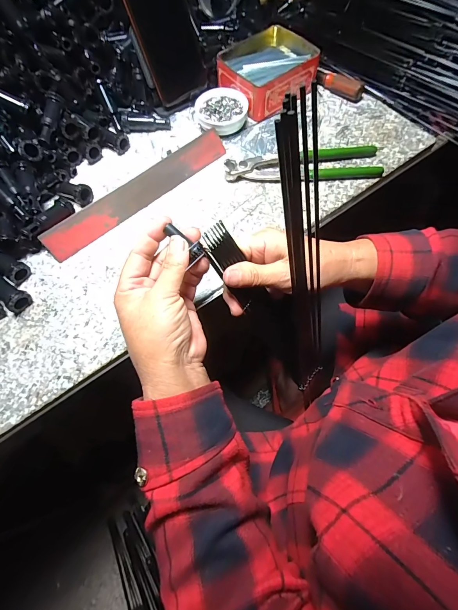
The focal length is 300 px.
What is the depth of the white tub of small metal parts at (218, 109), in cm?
42.6
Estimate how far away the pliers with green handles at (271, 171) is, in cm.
39.2
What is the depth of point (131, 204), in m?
0.379
